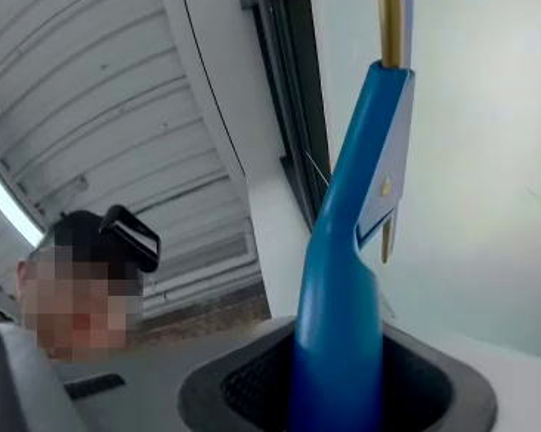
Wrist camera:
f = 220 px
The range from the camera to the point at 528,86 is 3 inches.
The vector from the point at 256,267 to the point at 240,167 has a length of 35 inches.
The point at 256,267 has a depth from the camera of 79 inches.
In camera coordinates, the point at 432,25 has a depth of 6 inches.
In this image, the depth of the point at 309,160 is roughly 24 inches.
